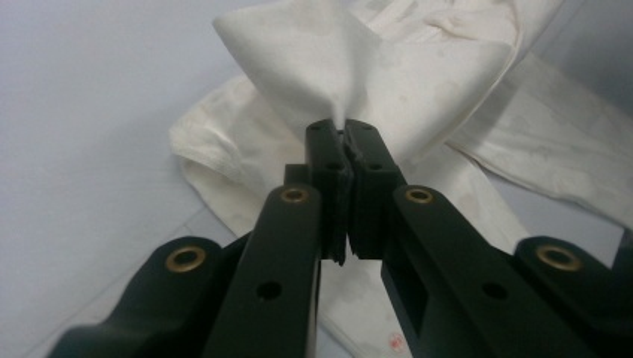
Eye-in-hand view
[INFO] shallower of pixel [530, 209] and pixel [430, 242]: pixel [430, 242]
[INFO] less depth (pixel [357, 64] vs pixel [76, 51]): pixel [357, 64]
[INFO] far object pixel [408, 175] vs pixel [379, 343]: pixel [408, 175]
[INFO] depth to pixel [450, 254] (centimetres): 6
